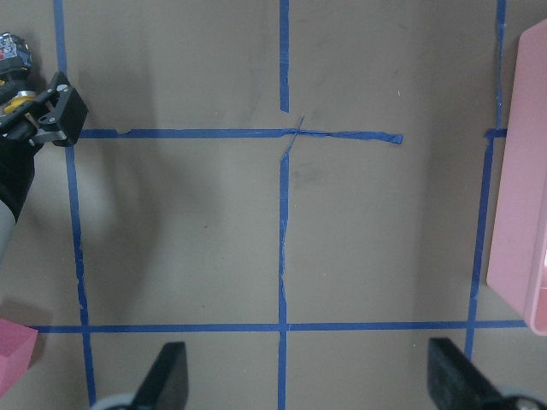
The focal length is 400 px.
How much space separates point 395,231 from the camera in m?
0.472

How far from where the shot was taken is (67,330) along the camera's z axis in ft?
1.598

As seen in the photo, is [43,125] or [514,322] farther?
[514,322]

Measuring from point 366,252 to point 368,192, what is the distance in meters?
0.073

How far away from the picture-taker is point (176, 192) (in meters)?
0.459

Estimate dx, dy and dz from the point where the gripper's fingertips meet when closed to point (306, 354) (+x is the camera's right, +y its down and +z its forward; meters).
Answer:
(0.028, 0.128, 0.338)

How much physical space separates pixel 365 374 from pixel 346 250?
0.547ft

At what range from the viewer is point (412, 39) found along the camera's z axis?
433 millimetres

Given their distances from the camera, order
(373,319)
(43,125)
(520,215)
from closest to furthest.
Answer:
1. (43,125)
2. (520,215)
3. (373,319)

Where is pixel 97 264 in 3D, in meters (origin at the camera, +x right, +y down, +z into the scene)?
(-0.212, 0.069, 0.472)

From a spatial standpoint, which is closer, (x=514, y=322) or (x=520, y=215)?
(x=520, y=215)

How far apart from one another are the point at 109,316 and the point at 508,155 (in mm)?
507

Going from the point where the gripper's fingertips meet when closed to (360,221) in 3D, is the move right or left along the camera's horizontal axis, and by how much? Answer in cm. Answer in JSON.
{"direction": "right", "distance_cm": 8.9}

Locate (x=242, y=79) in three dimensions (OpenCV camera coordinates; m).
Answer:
(-0.036, -0.140, 0.438)

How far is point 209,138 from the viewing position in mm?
449

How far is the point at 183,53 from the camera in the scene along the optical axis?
1.416 ft

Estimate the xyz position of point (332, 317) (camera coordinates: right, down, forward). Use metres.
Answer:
(0.071, 0.137, 0.490)

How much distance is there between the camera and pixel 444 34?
433 millimetres

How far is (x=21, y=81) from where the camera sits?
411 mm

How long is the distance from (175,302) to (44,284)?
0.159m

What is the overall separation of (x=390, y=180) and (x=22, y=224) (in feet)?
1.416

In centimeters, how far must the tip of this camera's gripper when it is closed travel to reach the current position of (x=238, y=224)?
31.3

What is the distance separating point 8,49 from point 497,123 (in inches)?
20.93

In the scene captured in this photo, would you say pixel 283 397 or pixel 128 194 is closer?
pixel 128 194

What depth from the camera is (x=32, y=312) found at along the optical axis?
1.580 feet

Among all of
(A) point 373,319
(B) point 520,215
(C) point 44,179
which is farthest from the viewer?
(A) point 373,319

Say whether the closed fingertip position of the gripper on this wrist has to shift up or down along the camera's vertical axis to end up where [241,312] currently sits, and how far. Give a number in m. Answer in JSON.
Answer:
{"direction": "down", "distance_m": 0.072}
